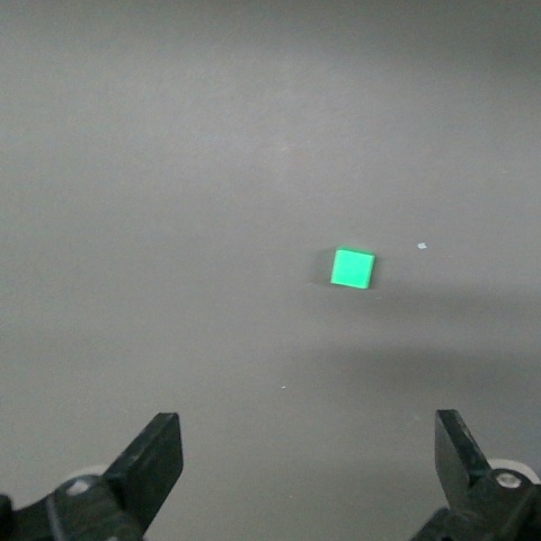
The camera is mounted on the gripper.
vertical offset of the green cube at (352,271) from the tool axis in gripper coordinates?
4.1 centimetres up.
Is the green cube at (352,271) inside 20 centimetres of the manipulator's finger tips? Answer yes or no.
No.
